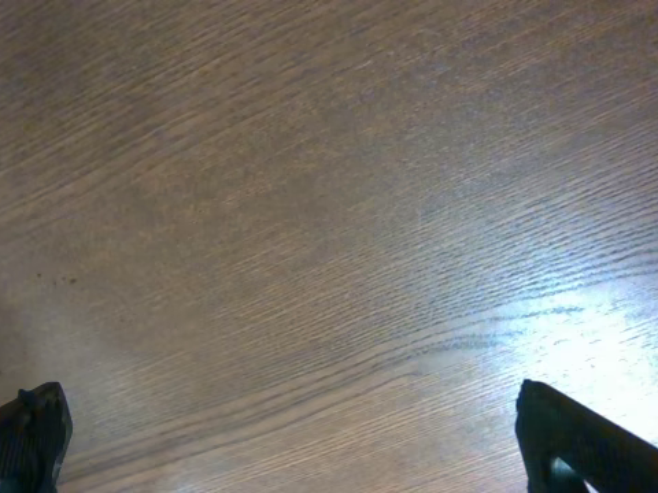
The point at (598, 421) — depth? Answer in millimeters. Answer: Roughly 75 mm.
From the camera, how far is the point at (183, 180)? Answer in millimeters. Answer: I'd estimate 228 mm.
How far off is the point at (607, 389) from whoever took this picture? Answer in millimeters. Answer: The camera is 273 mm from the point at (607, 389).
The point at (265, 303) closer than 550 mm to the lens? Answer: Yes.
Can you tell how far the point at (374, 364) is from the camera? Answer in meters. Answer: 0.261 m or so.
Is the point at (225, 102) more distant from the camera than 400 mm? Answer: No.
